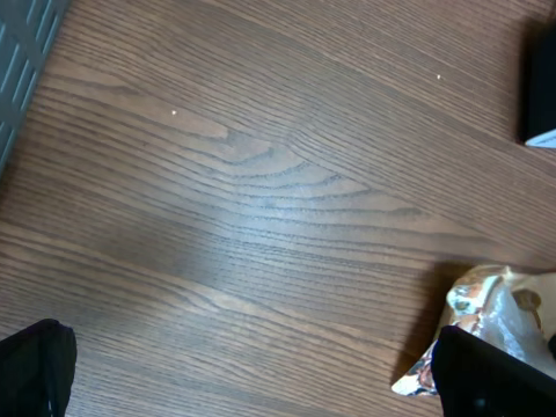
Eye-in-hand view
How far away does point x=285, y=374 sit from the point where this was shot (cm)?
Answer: 31.0 cm
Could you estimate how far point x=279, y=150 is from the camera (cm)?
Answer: 30.7 cm
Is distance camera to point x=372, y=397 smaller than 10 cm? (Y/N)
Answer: N
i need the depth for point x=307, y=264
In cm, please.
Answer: 31.5 cm
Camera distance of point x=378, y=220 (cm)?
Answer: 33.4 cm
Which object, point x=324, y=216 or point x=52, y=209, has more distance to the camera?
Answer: Point x=324, y=216
